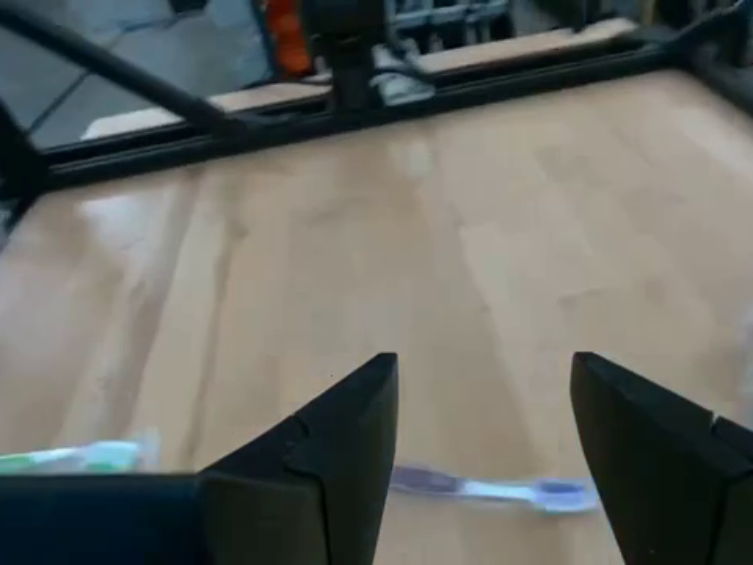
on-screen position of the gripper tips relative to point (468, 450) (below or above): above
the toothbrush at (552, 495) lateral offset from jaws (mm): right: 44
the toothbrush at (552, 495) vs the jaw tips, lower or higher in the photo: lower
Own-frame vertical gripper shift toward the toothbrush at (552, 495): down
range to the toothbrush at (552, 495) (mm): 235
